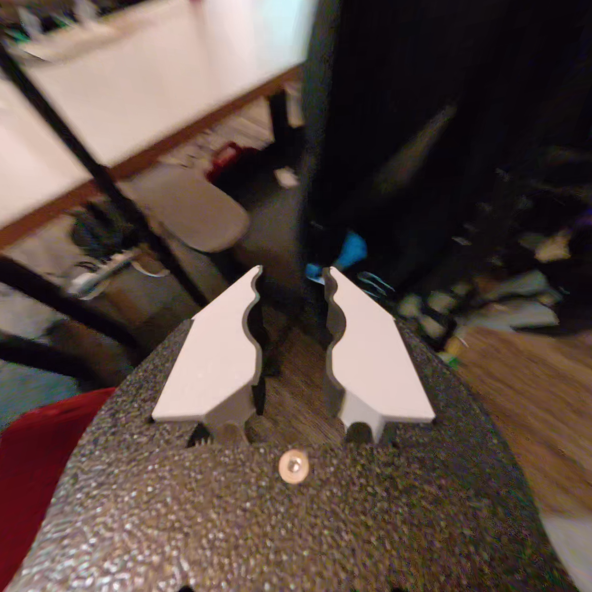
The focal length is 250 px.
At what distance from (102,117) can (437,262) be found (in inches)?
23.95

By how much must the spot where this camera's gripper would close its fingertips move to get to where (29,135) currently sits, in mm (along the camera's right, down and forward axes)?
(-474, -271, 289)

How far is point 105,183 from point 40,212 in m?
0.10

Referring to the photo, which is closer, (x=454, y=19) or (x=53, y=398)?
(x=454, y=19)

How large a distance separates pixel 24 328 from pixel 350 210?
5.059 ft

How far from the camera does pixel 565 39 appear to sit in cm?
11.2

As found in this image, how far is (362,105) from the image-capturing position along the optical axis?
133 mm

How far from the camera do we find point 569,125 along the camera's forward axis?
136 millimetres

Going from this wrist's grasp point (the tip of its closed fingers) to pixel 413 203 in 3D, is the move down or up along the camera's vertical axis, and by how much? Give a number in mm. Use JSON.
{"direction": "up", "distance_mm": 60}

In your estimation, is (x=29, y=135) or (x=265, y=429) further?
(x=265, y=429)

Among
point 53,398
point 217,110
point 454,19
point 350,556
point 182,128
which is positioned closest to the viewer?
point 350,556

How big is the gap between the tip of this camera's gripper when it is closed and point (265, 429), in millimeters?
831

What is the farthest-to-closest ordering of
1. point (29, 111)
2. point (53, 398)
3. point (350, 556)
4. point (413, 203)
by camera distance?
point (53, 398)
point (29, 111)
point (413, 203)
point (350, 556)

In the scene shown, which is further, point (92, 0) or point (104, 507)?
point (92, 0)

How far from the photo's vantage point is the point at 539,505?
69.7cm

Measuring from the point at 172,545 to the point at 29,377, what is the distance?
1.44 m

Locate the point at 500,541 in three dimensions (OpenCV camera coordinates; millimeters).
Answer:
(34, 41, 41)

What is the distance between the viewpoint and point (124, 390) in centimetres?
6.9

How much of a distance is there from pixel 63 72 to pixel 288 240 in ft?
2.19

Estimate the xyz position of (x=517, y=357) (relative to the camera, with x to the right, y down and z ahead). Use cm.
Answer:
(80.1, 22.4, 89.9)

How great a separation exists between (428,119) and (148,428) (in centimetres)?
19.7

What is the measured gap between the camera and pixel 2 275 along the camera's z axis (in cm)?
60.3

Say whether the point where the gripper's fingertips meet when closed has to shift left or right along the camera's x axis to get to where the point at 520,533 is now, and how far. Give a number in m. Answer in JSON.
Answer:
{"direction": "right", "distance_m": 0.040}

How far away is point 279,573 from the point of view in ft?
0.12

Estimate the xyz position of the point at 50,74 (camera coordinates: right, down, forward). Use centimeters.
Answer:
(-57.4, -51.8, 58.1)

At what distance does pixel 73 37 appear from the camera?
0.69 meters

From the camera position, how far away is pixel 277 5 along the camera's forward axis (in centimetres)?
74.7
